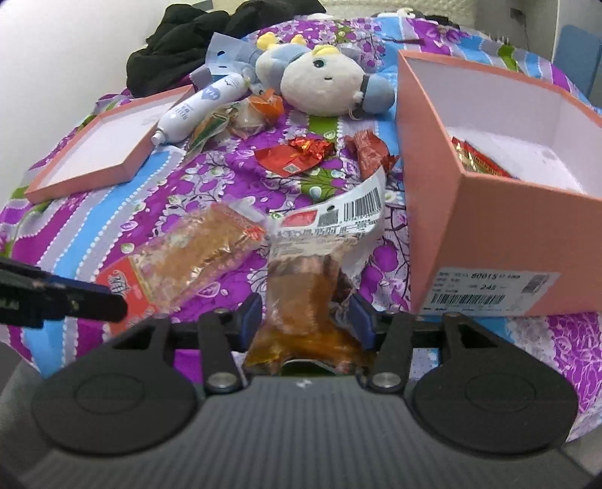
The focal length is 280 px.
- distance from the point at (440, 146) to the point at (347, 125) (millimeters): 285
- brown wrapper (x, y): (369, 150)
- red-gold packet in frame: true
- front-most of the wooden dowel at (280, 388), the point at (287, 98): not in the image
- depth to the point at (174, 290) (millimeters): 214
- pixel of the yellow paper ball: can't see any yellow paper ball
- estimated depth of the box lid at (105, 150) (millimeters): 457
